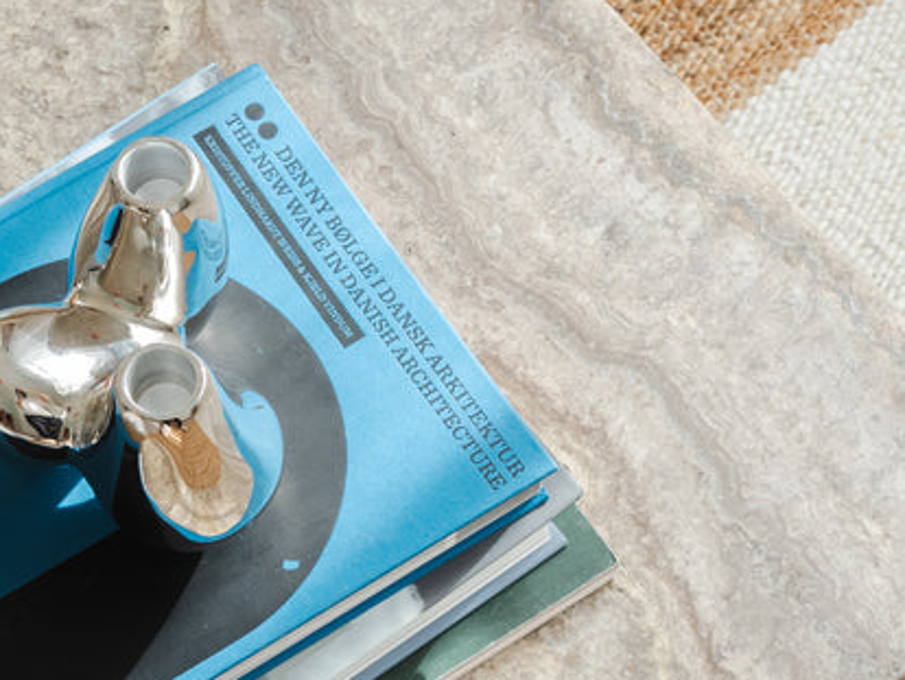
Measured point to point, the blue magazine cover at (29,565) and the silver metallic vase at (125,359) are 0.10m apart.
